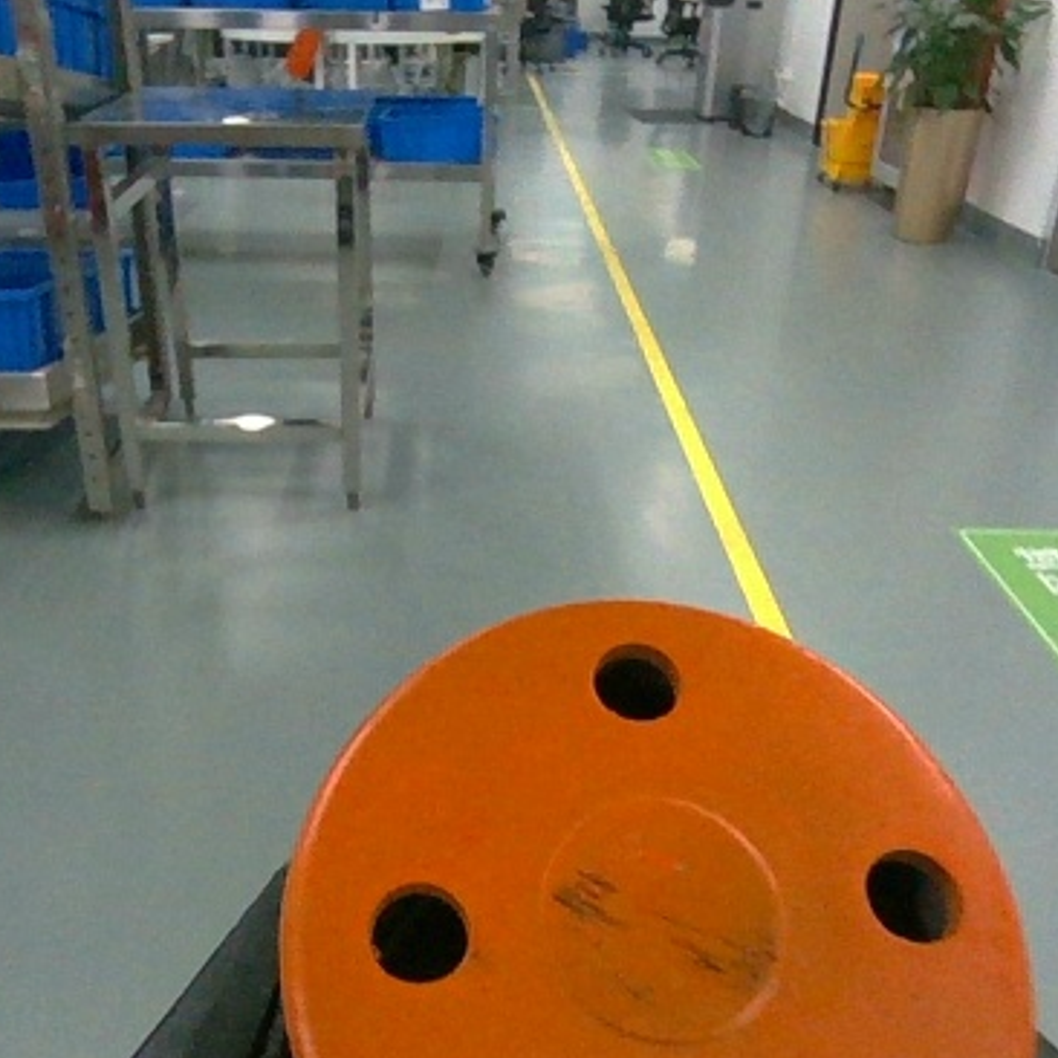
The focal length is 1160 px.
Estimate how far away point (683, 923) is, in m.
0.067
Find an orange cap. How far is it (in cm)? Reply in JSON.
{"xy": [657, 978], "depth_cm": 6.6}
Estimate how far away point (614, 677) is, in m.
0.073
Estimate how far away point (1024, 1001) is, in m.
0.069
